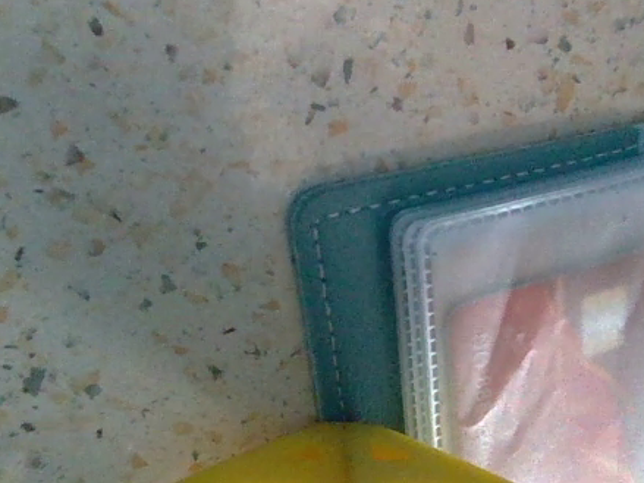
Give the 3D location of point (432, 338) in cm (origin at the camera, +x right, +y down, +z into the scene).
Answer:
(1.5, 1.4, 8.0)

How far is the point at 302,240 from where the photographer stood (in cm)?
8.0

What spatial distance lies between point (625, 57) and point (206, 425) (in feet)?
0.287

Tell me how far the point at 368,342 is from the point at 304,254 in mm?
17

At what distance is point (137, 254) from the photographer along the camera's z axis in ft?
0.245

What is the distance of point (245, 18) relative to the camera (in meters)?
0.071

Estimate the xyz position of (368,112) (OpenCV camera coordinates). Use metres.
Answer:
(0.007, -0.018, 0.079)

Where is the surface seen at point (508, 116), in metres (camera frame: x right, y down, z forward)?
(0.029, -0.019, 0.087)

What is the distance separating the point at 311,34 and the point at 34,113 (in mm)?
35

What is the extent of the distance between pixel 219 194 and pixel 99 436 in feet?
0.125

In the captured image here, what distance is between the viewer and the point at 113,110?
6.9 centimetres

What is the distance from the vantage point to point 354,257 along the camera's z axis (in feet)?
0.266

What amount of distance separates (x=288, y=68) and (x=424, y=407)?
0.169ft

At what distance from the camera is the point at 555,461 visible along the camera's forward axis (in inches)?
3.67

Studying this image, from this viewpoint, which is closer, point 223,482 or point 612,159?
point 223,482

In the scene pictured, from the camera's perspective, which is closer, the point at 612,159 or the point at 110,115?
the point at 110,115

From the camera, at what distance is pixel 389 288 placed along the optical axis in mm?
83

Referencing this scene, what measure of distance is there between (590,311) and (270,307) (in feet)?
0.161

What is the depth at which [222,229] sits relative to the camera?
0.077 meters

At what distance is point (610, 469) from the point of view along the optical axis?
0.099 meters
